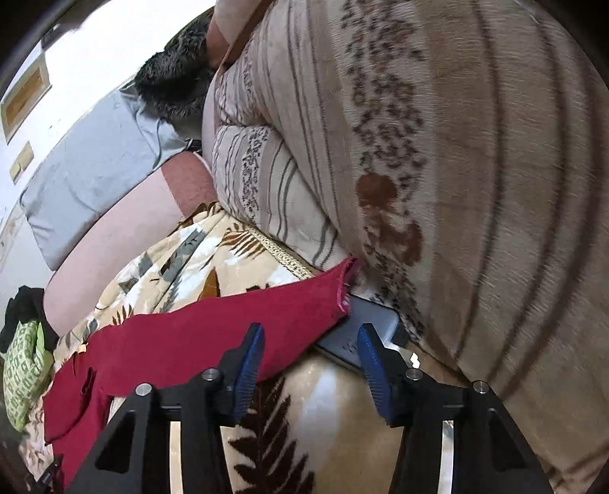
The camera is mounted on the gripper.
**The surface at x=359, y=396 to the surface at x=331, y=367, how far? Round it.**
3 cm

**Need to know the nearer one: the surface at x=302, y=386 or the surface at x=350, y=106.**
the surface at x=350, y=106

**How far off is the surface at x=359, y=396 from whoever took this picture? Round it.**
14 cm

**Distance between the surface at x=445, y=148 and the surface at x=302, y=386 please
Round it.**
17 cm

**Along the viewing direction, how far away is the surface at x=228, y=363? Round it.**
9 cm

